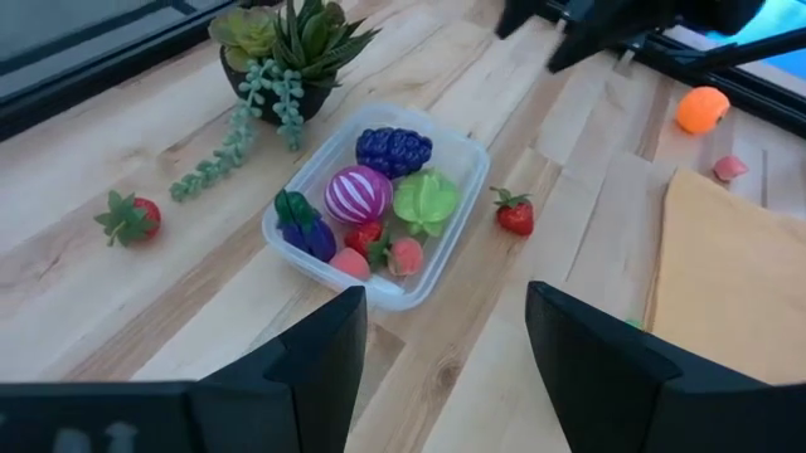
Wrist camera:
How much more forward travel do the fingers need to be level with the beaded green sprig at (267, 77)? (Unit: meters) 0.263
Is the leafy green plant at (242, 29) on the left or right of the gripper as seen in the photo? left
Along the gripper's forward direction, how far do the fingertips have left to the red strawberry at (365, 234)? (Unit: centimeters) 18.5
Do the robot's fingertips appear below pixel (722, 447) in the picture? no
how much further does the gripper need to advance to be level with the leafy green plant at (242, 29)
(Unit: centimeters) 27.9
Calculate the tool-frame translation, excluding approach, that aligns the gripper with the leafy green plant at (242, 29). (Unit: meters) left 0.149, up 0.098
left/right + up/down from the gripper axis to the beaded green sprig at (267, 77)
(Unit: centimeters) left 12.7, up 6.0
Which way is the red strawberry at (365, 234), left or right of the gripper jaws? left
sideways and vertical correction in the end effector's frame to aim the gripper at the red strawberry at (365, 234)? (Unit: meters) left 0.041, down 0.050
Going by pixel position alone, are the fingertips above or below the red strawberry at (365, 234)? below
